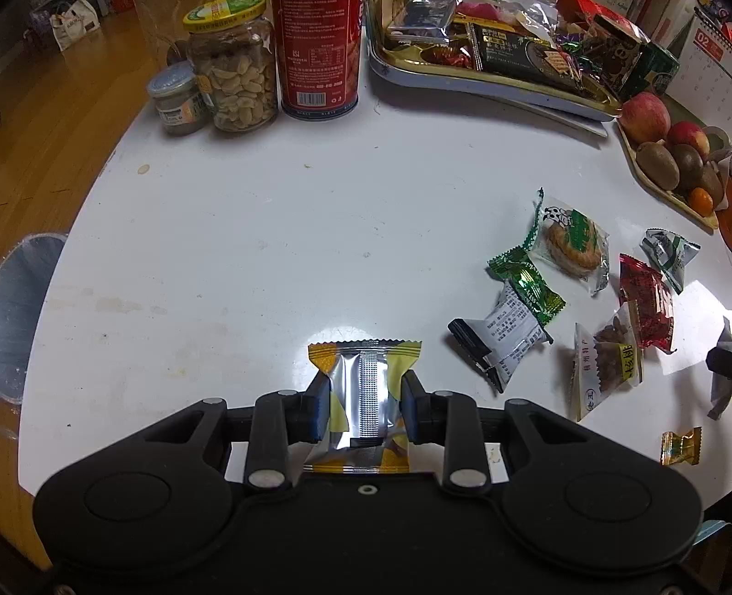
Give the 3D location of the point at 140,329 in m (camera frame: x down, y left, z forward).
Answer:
(0.022, 0.154, 0.196)

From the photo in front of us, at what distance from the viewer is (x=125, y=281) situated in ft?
0.684

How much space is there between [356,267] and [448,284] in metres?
0.062

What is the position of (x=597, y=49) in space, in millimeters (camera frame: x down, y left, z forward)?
(-340, -316, 289)

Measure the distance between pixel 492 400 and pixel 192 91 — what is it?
340 millimetres

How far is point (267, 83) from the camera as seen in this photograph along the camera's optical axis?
0.783 feet

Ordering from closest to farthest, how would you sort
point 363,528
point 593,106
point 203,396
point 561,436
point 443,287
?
1. point 363,528
2. point 561,436
3. point 203,396
4. point 443,287
5. point 593,106

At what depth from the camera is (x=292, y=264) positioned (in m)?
0.221

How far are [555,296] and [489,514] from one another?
0.201 metres

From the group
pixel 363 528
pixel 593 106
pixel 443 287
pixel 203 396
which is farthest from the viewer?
pixel 593 106

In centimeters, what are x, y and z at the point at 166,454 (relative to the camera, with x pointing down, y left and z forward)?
(3.4, 4.4, 6.0)

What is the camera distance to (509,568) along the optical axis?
0.036 metres

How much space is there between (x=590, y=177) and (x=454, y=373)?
26.0 cm

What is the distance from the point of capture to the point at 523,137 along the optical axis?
293 millimetres

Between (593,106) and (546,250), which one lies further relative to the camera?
(593,106)

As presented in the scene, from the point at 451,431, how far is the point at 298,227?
0.187 m

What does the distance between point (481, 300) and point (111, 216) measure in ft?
1.007

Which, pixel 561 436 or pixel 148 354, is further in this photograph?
pixel 148 354

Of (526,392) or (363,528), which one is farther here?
(526,392)

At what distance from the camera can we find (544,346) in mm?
209

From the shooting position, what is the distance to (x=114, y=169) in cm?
25.3

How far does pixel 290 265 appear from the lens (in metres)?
0.221

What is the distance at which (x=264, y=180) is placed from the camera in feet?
0.815
